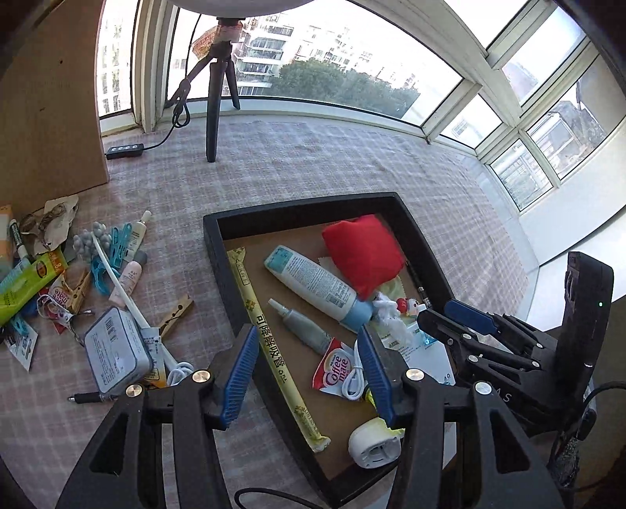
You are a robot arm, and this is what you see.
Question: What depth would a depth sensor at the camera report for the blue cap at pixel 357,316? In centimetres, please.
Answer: 27.1 cm

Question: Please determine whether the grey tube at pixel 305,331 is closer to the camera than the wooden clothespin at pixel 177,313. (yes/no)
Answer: no

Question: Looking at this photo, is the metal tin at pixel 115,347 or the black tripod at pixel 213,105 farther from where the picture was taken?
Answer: the black tripod

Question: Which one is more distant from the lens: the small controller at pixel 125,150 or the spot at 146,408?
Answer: the small controller at pixel 125,150

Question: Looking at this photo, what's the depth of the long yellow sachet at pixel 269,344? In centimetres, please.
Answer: 23.9 cm

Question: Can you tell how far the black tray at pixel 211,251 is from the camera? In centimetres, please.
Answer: 23.8 cm

